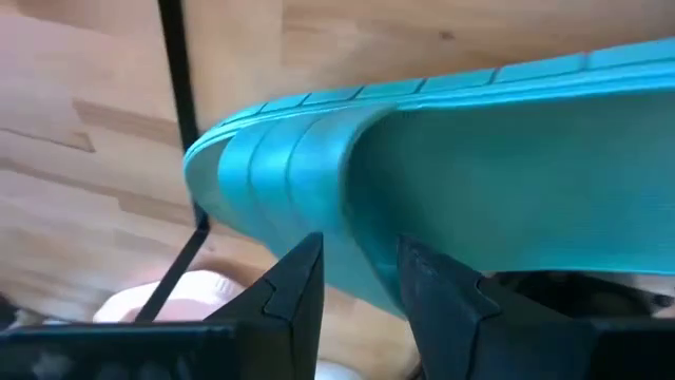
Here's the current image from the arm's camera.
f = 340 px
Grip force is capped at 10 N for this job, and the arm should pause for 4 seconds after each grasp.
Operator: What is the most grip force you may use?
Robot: You may use at most 10 N of grip force.
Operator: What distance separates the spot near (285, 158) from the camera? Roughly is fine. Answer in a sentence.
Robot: The picture puts the spot near (285, 158) at a depth of 130 millimeters.
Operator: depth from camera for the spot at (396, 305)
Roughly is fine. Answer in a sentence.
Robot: From the viewpoint of this photo, the spot at (396, 305) is 138 millimeters away.
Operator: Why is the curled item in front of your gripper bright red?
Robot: It isn't red; the curled item is teal.
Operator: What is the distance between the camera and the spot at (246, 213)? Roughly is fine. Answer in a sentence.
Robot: The picture puts the spot at (246, 213) at a depth of 155 millimeters.
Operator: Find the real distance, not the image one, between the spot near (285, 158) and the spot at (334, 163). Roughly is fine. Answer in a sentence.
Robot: The straight-line distance between the spot near (285, 158) and the spot at (334, 163) is 24 millimeters.
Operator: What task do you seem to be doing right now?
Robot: Handling a curled, flexible teal item
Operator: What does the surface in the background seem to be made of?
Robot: Wood
